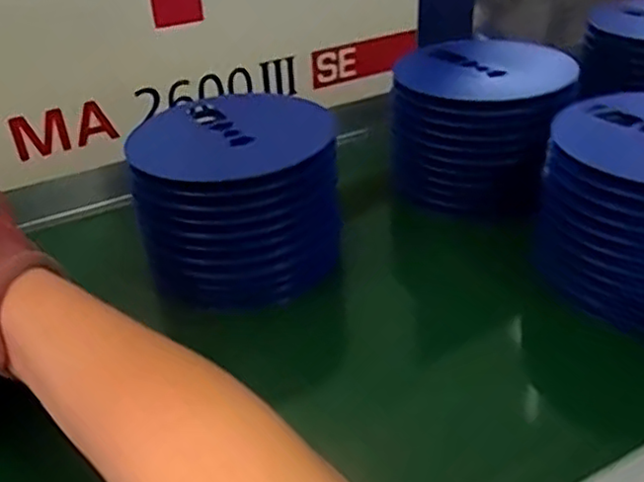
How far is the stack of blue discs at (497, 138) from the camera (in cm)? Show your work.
Endpoints: (392, 92), (577, 92)
Actual size ≈ 19.0 cm
Size in the image = 577 − 392 = 185 px
Focal length ≈ 650 px
Distance = focal length × actual size ÷ size in the image = 650 × 19.0 ÷ 185 = 66.8 cm
